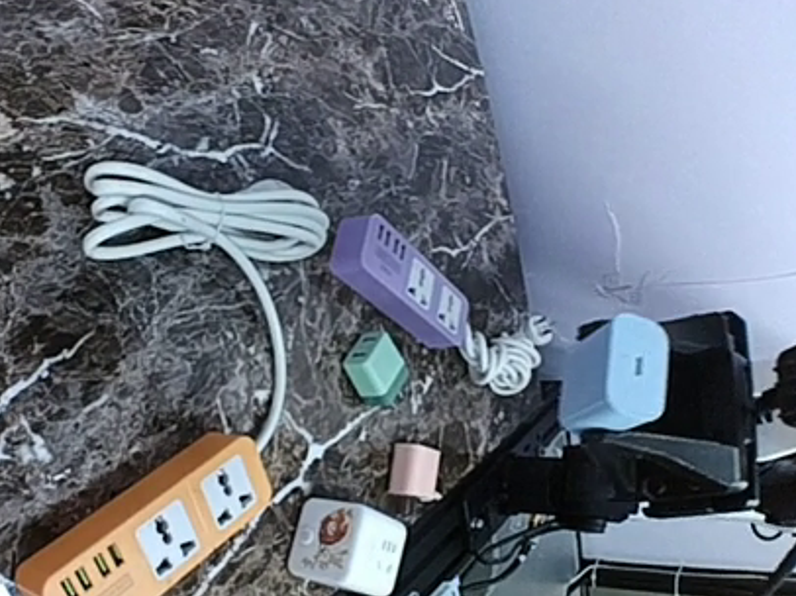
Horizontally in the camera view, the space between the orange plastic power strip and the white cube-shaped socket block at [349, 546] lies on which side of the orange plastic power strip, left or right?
Right.
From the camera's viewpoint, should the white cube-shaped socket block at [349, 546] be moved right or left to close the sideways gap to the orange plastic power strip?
Left.
